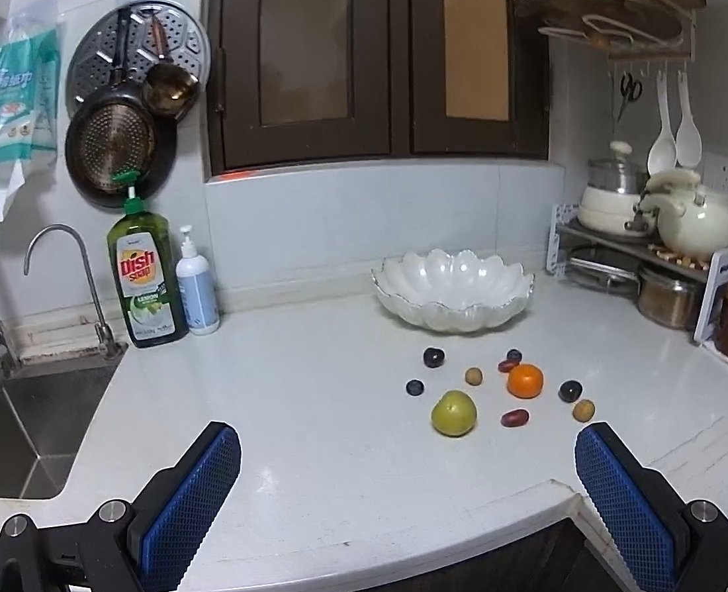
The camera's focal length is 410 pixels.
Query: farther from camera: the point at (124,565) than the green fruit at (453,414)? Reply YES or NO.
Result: NO
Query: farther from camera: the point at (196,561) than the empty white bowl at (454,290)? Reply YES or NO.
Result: NO
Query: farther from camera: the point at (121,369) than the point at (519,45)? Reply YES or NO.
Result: NO
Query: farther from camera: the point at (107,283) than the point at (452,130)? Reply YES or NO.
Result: NO
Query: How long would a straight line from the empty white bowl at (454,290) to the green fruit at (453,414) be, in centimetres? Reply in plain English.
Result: That's roughly 40.9 centimetres.
